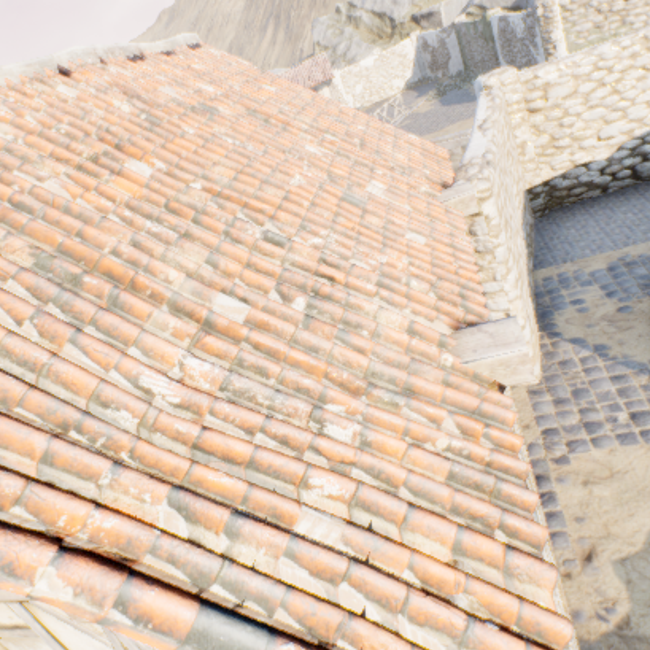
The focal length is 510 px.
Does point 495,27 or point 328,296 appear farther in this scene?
point 495,27

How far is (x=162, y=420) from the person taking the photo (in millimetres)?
1958

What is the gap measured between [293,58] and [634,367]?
229 ft

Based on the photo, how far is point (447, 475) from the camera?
2.43 meters

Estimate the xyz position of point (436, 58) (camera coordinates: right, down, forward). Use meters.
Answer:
(7.25, -17.78, 33.51)

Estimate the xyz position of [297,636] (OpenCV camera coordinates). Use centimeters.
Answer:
(-9, 96, 162)

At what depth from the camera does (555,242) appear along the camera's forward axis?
10469mm

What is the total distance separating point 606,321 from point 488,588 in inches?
276

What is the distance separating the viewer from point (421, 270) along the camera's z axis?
400 centimetres

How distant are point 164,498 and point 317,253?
2.19 m

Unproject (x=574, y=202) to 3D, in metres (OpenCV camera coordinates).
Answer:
(5.43, -2.73, 11.56)

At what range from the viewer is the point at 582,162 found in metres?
11.1

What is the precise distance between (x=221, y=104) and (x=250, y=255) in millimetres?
3094

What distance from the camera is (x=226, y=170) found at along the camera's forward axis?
407cm

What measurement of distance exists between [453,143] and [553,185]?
31.1 feet

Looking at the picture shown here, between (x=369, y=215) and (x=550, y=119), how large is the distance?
817 cm

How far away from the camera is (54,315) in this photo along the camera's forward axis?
2146 mm

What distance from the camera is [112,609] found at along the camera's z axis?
1.45m

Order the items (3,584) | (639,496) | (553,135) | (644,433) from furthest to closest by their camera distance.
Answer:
(553,135), (644,433), (639,496), (3,584)

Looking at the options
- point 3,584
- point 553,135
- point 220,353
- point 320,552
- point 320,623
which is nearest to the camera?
point 3,584

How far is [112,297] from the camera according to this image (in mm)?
2392

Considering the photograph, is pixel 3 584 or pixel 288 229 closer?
pixel 3 584

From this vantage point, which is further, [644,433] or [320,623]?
[644,433]
